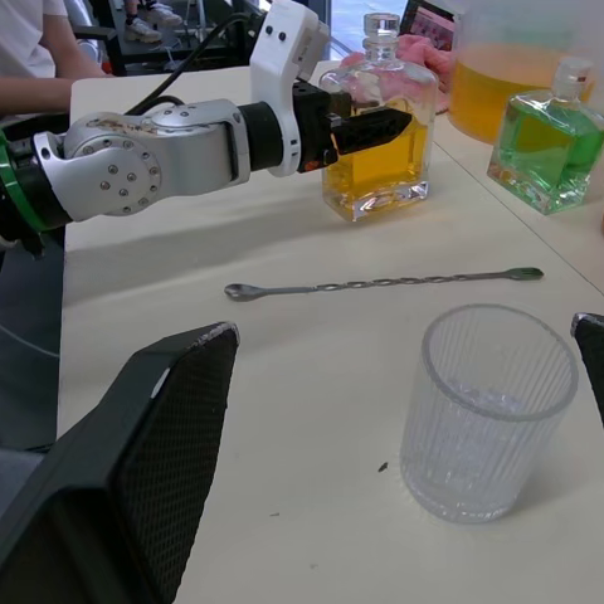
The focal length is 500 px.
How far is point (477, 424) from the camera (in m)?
0.200
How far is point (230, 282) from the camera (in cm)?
37.5
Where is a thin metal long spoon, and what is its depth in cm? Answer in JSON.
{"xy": [240, 292], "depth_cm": 36.4}
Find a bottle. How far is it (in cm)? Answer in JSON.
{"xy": [549, 147], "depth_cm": 45.5}
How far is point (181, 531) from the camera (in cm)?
7.3
